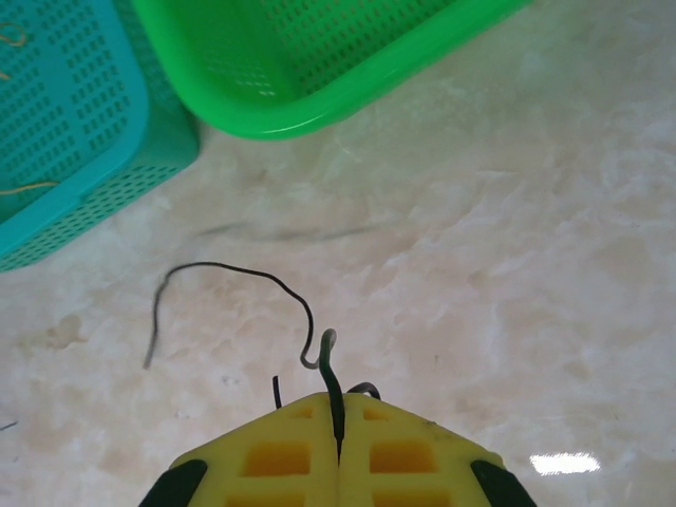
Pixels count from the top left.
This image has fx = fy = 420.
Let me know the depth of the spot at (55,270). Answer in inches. 14.0in
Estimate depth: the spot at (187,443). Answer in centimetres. 31.8cm
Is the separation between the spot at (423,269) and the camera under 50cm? yep
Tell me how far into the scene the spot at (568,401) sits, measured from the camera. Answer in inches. 9.8in
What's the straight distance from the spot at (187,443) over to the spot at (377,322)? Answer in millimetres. 177mm
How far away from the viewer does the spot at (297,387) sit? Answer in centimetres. 29.5cm
